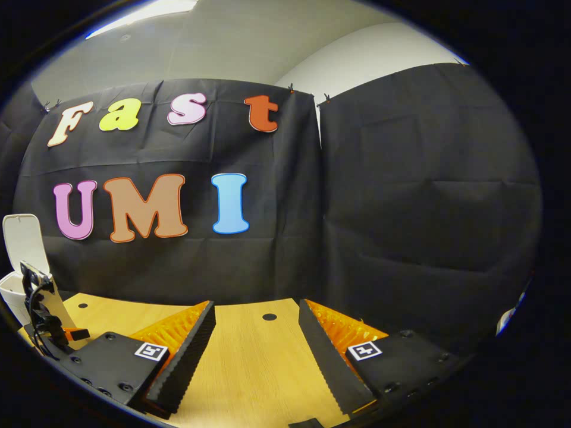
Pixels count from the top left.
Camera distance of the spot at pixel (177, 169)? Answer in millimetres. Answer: Approx. 731 mm.
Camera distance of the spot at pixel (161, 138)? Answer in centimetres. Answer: Approx. 71.2 cm.
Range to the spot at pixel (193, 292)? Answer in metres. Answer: Approx. 0.735 m.
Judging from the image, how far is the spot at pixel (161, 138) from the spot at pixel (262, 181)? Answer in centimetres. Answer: Approx. 53.4 cm.
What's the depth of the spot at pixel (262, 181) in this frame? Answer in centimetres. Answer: Approx. 88.4 cm.
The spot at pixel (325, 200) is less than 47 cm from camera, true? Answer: Nope.
